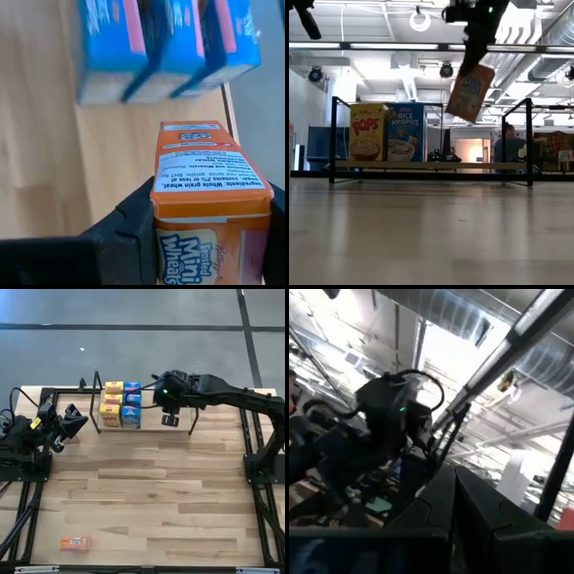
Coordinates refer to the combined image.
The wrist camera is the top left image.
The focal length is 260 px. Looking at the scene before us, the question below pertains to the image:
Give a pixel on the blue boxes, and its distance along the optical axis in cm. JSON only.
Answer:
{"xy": [170, 47], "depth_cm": 19.2}

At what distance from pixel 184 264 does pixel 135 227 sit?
27 millimetres

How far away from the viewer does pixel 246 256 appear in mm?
78

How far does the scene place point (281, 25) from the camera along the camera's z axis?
5.512ft

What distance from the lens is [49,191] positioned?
0.319m

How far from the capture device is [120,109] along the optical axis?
305 mm

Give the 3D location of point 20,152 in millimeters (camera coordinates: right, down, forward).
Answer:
(-136, 11, 314)

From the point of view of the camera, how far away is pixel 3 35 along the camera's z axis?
1.057 feet

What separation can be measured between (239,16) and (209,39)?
3.2 cm

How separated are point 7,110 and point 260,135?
1487 mm

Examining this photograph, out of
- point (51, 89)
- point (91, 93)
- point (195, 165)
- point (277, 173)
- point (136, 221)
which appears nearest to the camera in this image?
point (136, 221)

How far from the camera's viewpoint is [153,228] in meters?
0.080

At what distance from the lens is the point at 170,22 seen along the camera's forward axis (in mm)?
193

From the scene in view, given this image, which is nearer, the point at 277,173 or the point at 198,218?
the point at 198,218

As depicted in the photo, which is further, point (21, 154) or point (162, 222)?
point (21, 154)

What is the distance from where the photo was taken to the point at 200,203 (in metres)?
0.074

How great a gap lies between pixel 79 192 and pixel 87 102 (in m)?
0.116

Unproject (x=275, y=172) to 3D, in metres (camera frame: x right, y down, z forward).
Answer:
(0.837, 0.193, 1.513)

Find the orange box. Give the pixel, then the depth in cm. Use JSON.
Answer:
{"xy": [213, 197], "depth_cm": 7.5}
